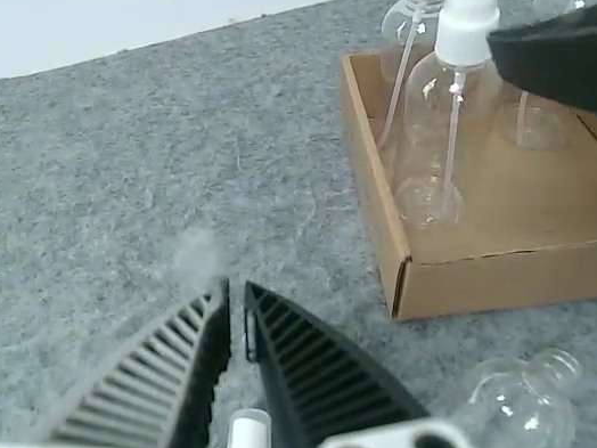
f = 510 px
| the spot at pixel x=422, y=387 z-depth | 23.3 cm |
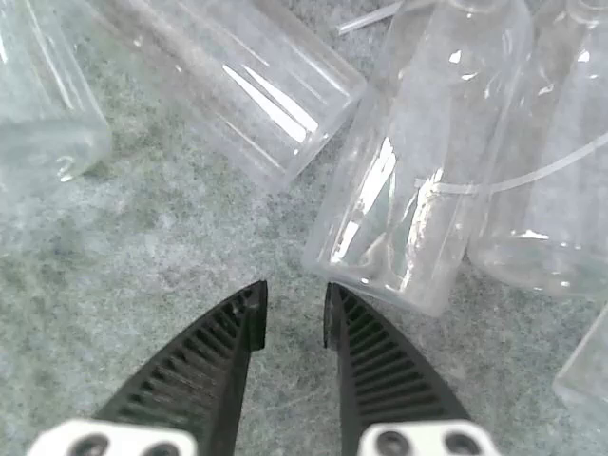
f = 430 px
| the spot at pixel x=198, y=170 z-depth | 13.9 cm |
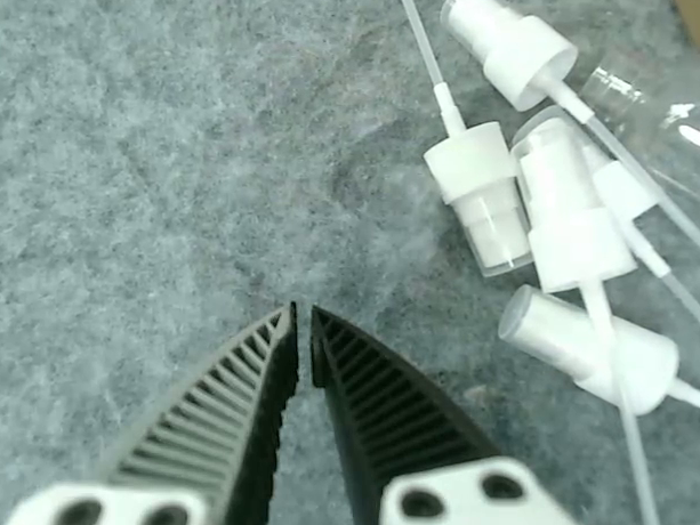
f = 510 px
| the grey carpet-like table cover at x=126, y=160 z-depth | 15.5 cm |
